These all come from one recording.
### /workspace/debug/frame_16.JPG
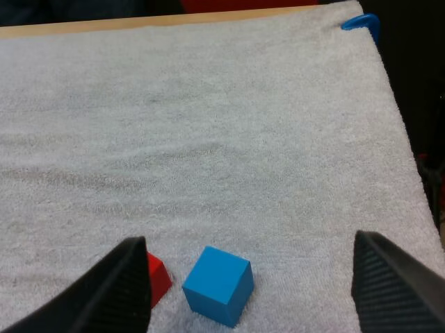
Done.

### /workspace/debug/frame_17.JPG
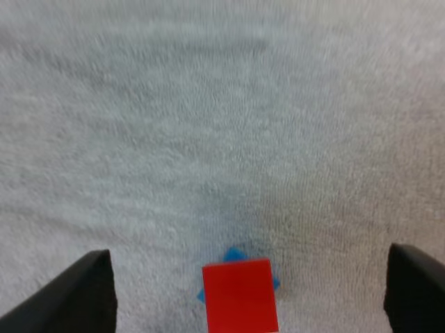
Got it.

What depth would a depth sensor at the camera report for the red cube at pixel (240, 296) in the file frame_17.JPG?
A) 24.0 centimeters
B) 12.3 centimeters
A) 24.0 centimeters
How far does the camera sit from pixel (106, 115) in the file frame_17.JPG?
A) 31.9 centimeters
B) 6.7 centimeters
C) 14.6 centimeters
A) 31.9 centimeters
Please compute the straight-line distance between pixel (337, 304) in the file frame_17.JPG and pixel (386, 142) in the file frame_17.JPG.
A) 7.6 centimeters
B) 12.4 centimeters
B) 12.4 centimeters
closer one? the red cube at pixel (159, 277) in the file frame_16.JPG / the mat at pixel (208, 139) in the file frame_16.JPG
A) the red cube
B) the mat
A) the red cube
